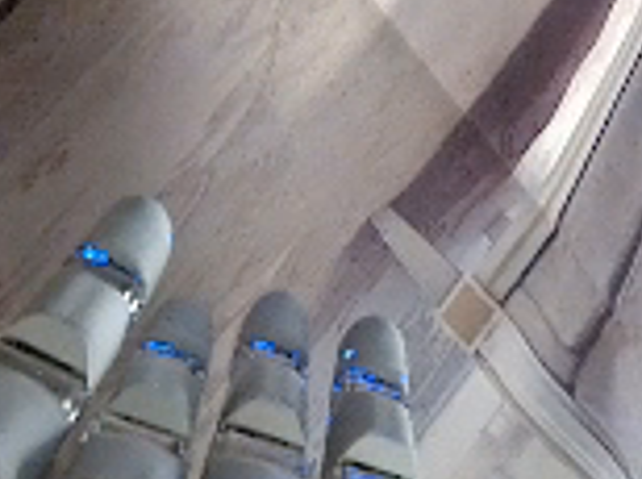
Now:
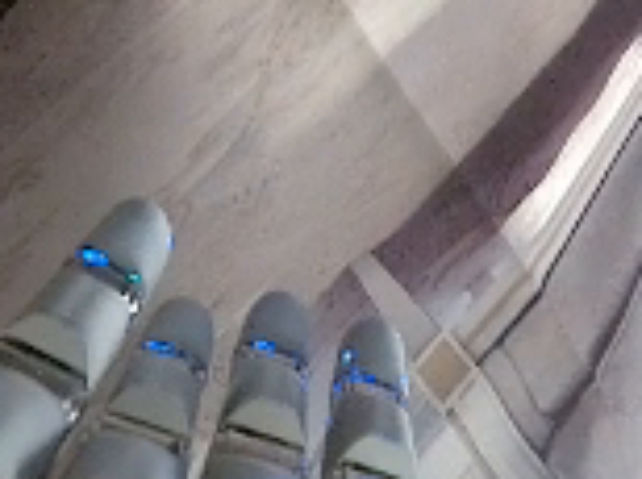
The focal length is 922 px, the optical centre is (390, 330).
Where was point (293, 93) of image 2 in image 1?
[303, 56]
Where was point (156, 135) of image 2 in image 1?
[173, 108]
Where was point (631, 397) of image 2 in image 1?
out of view
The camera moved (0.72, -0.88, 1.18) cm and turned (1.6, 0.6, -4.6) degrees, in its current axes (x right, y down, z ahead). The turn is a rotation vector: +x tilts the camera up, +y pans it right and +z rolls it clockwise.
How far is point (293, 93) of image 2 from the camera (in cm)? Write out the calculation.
In image 1: (303, 56)
Lens distortion: small, but non-square pixels can throw off triangulation
Depth by eye ≈ 39.6 cm
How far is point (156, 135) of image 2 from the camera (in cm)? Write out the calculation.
In image 1: (173, 108)
Lens distortion: small, but non-square pixels can throw off triangulation
Depth by eye ≈ 37.1 cm
